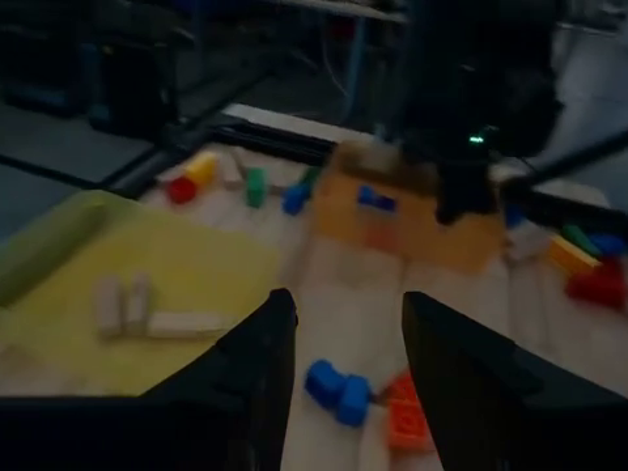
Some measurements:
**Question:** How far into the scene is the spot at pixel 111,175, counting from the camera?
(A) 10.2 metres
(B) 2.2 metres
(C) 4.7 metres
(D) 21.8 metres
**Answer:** B

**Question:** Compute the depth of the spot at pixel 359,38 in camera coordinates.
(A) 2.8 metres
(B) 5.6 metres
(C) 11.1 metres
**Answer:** A

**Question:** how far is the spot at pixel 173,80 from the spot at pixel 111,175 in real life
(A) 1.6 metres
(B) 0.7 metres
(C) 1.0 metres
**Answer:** B

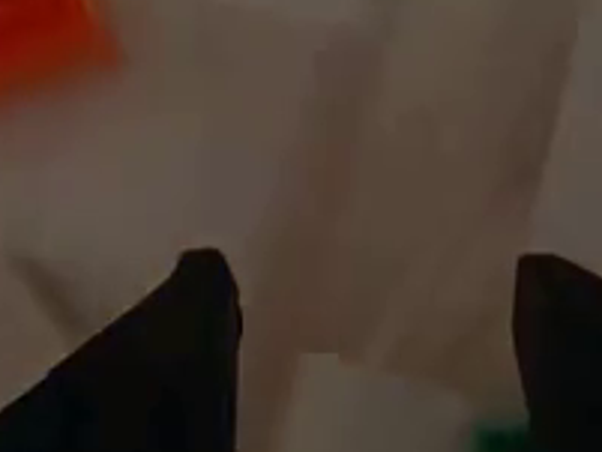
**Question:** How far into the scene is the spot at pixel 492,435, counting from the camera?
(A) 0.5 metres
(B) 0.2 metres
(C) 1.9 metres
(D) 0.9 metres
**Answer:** B

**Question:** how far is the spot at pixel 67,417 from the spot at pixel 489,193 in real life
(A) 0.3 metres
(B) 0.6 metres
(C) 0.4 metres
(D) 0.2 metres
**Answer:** D

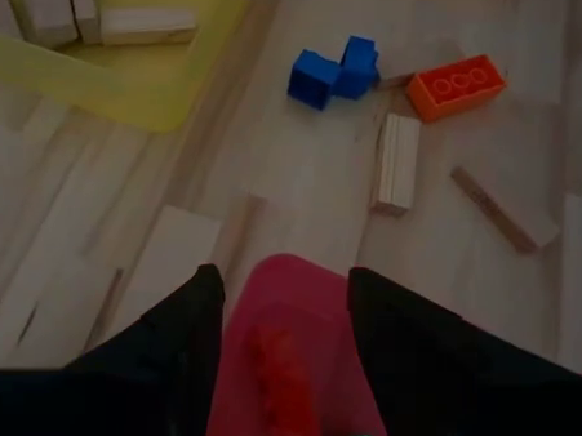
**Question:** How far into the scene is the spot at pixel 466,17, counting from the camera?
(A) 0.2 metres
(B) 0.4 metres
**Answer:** B

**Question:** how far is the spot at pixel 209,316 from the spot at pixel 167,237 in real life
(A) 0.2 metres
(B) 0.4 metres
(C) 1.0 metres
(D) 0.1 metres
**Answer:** A

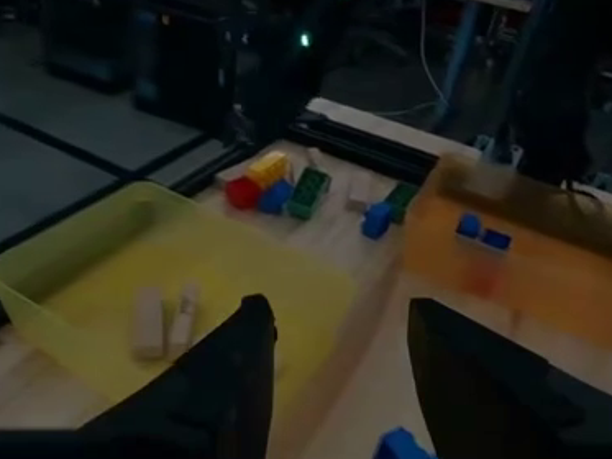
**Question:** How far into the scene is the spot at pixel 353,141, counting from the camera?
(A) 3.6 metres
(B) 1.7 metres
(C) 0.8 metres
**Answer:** C

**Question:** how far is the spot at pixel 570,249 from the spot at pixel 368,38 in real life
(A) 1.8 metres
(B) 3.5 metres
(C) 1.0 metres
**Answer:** B

